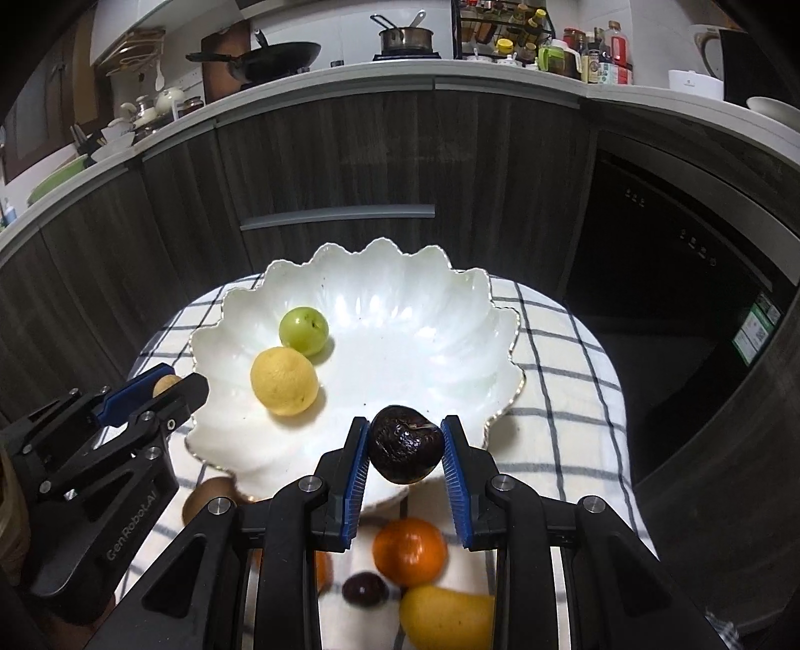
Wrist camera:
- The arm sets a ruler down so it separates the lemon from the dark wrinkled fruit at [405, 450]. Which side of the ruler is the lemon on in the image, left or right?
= left
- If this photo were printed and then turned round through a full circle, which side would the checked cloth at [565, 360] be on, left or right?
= right
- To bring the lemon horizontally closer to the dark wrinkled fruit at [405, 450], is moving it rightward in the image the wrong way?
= no
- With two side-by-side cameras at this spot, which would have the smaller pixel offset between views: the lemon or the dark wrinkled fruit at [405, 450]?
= the lemon
